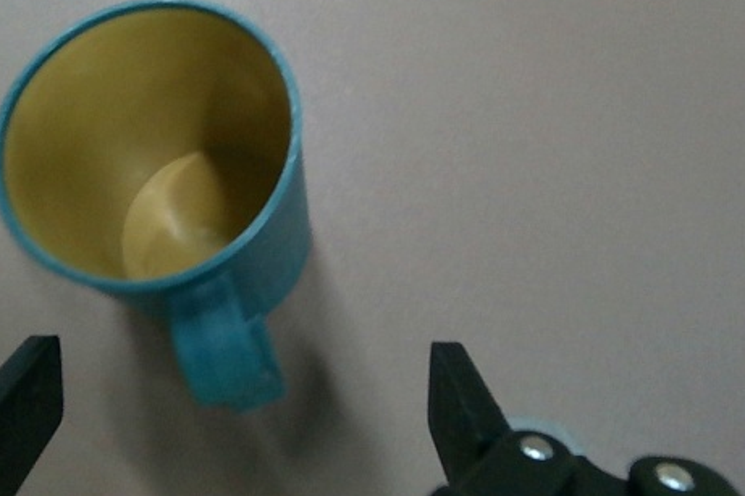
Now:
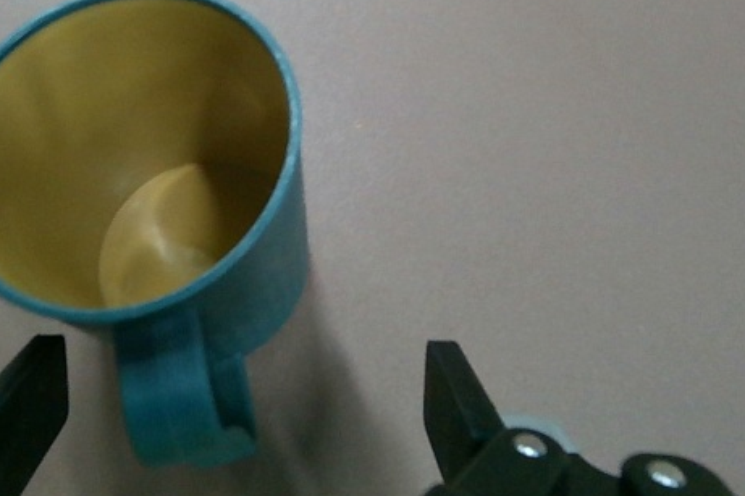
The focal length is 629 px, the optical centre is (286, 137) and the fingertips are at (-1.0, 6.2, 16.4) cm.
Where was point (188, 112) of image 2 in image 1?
[193, 107]
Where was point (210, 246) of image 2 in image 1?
[221, 225]
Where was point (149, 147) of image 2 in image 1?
[160, 140]
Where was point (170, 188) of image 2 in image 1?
[179, 175]
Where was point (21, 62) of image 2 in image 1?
[53, 71]
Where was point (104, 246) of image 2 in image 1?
[125, 228]
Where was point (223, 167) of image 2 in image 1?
[225, 154]
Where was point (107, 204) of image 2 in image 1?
[126, 191]
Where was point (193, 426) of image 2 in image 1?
[235, 370]
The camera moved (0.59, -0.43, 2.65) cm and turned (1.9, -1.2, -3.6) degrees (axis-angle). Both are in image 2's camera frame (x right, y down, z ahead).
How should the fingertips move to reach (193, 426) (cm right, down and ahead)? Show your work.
Match in image 1: (235, 370)
Lens distortion: small
With the camera's turn undone = (235, 370) rotated by (-1.9, 1.2, 3.6) degrees = (232, 390)
Disparity in x = 232 - 193 = 39 px
Pixels from centre = 232 - 286 = -54 px
Depth = (focal length · move right - pixels from centre · move ahead) / disparity = (629 · 0.59 - (-54) · 2.65) / 39 = (371.11 - (-143.1)) / 39 = 514.21 / 39 = 13.2 cm
Right of the camera = (x - centre x) · depth / focal length = (193 - 286) · 13.2 / 629 = -2.0 cm
Down from the camera = (y - centre y) · depth / focal length = (426 - 137) · 13.2 / 629 = 6.1 cm
Offset = (right, down, depth) - fingertips = (-2.0, 6.1, 13.2) - (-1.0, 6.2, 16.4) = (-1.0, -0.1, -3.2) cm
Between the fingers? maybe
